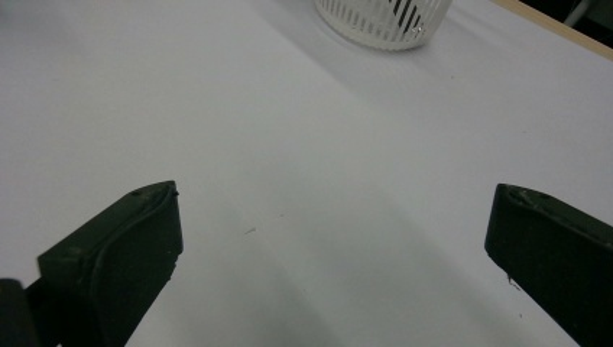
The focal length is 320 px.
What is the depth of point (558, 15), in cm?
147.8
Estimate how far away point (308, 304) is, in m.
0.151
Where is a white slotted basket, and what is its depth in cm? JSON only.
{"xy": [388, 25], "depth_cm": 25.5}
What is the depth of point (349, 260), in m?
0.165
